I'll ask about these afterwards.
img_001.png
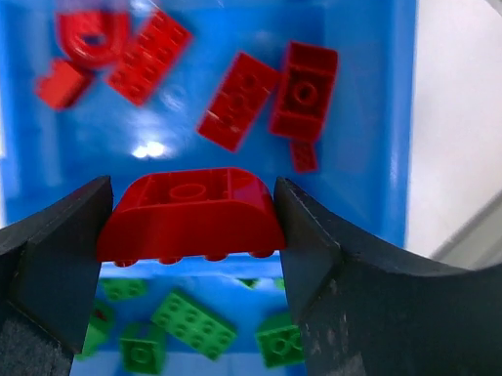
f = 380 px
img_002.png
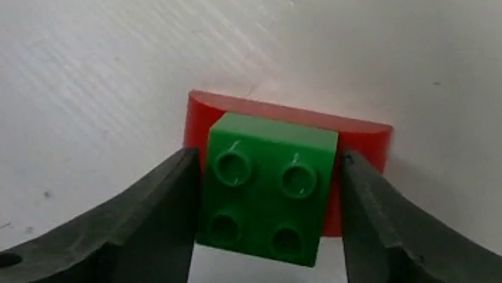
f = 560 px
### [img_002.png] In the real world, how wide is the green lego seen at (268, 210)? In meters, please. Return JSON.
{"result_m": 0.031}

